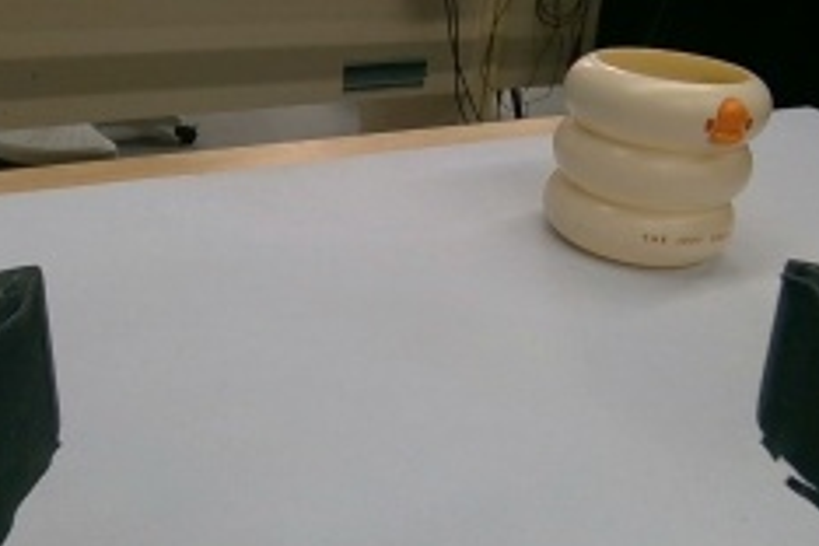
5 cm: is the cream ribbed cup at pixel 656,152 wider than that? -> Yes
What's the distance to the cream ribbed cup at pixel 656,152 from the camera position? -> 0.377 m
